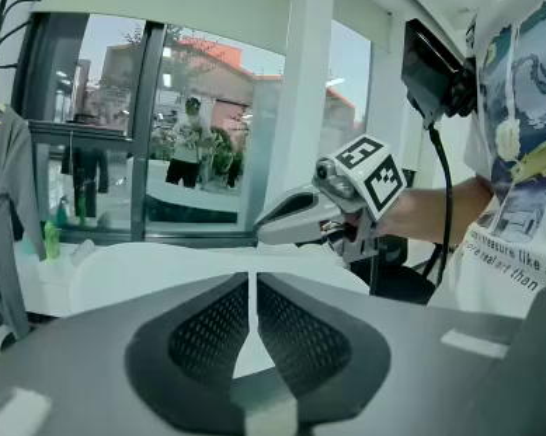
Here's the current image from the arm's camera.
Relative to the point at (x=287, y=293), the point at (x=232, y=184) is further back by 1231 millimeters.
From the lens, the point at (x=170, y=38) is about 798 millimeters away.
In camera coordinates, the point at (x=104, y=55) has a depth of 691 millimeters.
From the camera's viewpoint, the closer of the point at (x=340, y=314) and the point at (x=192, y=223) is the point at (x=340, y=314).
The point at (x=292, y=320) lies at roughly 88 millimeters from the camera.
